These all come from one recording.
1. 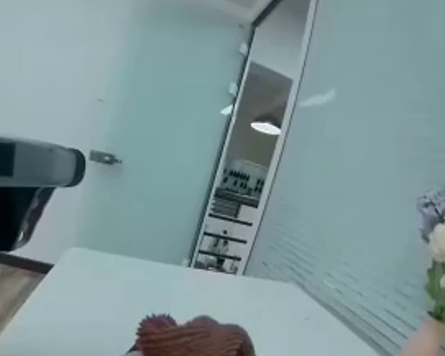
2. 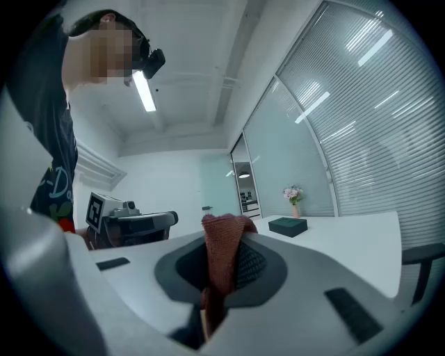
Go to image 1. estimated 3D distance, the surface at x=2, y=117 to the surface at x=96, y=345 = 1.95 metres
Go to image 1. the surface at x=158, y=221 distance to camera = 1.75 metres
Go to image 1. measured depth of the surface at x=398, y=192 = 0.49 metres
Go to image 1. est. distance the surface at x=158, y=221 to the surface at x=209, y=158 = 0.61 metres
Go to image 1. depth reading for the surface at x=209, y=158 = 1.86 metres
